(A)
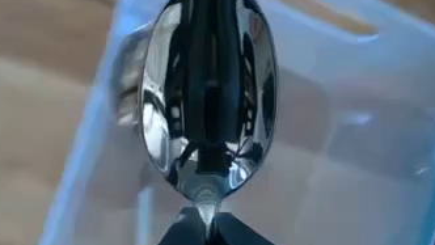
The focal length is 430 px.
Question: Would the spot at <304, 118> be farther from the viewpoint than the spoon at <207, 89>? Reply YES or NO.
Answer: YES

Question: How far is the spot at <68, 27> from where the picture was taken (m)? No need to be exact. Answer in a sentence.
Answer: Looking through the camera, the spot at <68, 27> is about 0.20 m away.

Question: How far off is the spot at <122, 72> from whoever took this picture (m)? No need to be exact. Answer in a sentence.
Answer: The z-distance from the camera to the spot at <122, 72> is 0.21 m.

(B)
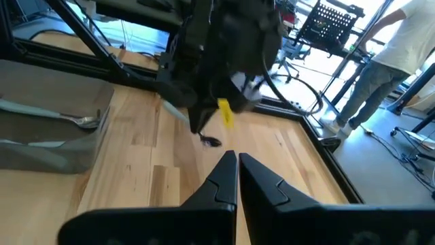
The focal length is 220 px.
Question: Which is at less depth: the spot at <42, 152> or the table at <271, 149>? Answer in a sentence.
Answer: Of the spot at <42, 152> and the table at <271, 149>, the camera is closer to the spot at <42, 152>.

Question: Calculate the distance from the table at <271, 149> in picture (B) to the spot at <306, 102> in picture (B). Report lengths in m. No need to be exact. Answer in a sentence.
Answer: A straight line from the table at <271, 149> in picture (B) to the spot at <306, 102> in picture (B) would be 2.85 m long.

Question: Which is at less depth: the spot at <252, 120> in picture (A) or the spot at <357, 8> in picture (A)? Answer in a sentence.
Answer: In the depth comparison of the spot at <252, 120> in picture (A) and the spot at <357, 8> in picture (A), the closer one is the spot at <252, 120> in picture (A).

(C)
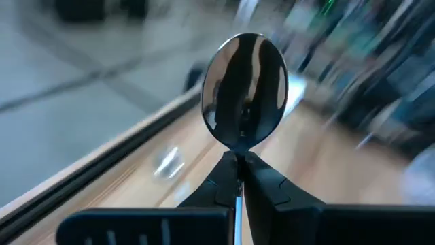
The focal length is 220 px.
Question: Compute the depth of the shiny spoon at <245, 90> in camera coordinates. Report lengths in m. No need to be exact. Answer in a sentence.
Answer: The shiny spoon at <245, 90> lies at roughly 0.09 m from the camera.

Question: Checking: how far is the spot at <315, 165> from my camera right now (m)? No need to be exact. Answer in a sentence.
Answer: The camera sees the spot at <315, 165> at a depth of 0.46 m.

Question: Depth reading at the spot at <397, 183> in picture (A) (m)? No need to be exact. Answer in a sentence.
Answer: From the lens, the spot at <397, 183> in picture (A) is about 0.26 m away.

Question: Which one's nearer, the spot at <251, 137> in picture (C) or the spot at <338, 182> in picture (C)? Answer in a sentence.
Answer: When the spot at <251, 137> in picture (C) and the spot at <338, 182> in picture (C) are compared by distance to the camera, the closer is the spot at <251, 137> in picture (C).

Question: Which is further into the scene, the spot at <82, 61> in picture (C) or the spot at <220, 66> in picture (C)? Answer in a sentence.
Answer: Between the spot at <82, 61> in picture (C) and the spot at <220, 66> in picture (C), the greater distance from the camera belongs to the spot at <82, 61> in picture (C).

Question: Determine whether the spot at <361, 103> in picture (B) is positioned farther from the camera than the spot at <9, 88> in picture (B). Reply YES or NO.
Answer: YES

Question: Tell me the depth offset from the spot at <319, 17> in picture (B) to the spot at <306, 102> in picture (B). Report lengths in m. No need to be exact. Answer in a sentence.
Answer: From the camera, the spot at <306, 102> in picture (B) is more distant than the spot at <319, 17> in picture (B) by 1.08 m.

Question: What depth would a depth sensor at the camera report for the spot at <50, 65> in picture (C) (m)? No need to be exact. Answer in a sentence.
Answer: From where the picture was taken, the spot at <50, 65> in picture (C) is about 1.88 m away.

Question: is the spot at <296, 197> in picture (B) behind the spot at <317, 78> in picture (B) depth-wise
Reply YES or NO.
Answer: NO

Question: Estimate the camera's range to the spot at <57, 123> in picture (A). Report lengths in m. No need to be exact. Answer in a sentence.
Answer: The camera sees the spot at <57, 123> in picture (A) at a depth of 0.20 m.

